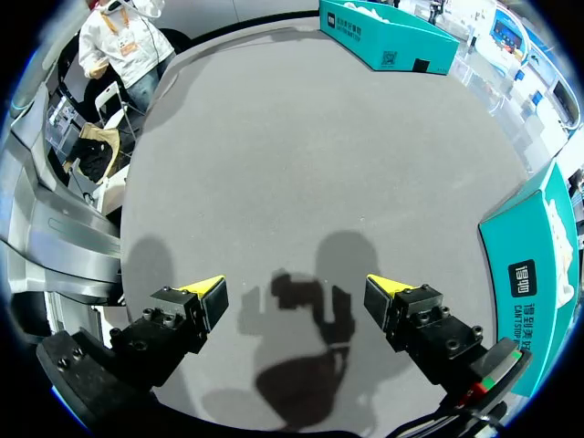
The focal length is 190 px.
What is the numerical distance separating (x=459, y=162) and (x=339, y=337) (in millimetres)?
341

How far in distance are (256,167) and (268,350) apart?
250 millimetres

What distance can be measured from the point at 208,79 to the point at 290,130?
1.087 feet

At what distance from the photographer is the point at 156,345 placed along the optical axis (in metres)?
0.040

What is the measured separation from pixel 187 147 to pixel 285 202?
224 mm

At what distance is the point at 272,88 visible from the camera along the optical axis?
1.123 feet

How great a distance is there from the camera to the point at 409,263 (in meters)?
0.207

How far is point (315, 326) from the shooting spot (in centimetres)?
19.4

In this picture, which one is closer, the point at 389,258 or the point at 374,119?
the point at 389,258

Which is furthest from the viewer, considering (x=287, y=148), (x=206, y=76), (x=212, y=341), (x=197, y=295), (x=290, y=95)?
(x=206, y=76)

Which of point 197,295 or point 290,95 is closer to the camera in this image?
point 197,295

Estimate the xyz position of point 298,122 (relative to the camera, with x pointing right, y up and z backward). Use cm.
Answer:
(0.4, 14.4, -29.8)

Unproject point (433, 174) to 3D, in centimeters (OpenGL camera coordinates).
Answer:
(21.6, 5.5, -24.5)

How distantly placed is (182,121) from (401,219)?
0.453 metres

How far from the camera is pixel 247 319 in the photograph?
7.98 inches

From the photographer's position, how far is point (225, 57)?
44.3 cm

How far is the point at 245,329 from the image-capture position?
198mm

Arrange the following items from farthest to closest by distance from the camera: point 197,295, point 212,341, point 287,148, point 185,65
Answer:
1. point 185,65
2. point 287,148
3. point 212,341
4. point 197,295

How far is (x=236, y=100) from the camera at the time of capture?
33.9 cm

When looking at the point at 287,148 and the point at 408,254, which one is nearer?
the point at 408,254

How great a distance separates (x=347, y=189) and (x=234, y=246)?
6.52 inches

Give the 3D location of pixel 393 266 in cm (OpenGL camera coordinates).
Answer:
(12.0, -7.0, -20.9)

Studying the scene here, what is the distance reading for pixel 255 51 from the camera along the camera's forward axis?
1.414 feet
